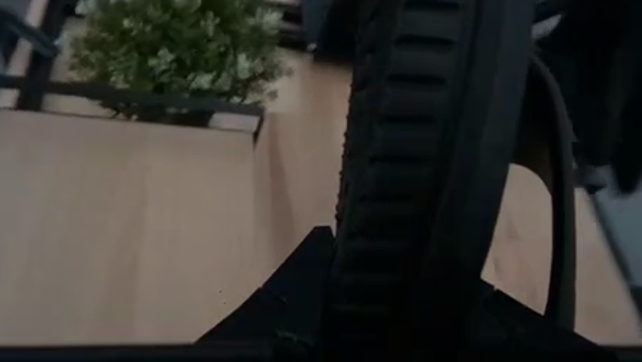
**What depth would a depth sensor at the camera report for the spot at pixel (535, 323)? No need to be exact.**
approximately 6cm

**Tell me the distance from the viewpoint to the spot at pixel (110, 333). No need to be exact.**
approximately 28cm

**Relative to the camera, is the spot at pixel (386, 107) nearer than the spot at pixel (116, 78)?**
yes

**What is the distance between the camera and the spot at pixel (9, 219)? No need to be exact.**
approximately 30cm

**Say the depth of the spot at pixel (25, 203). No need to be exact.**
approximately 30cm

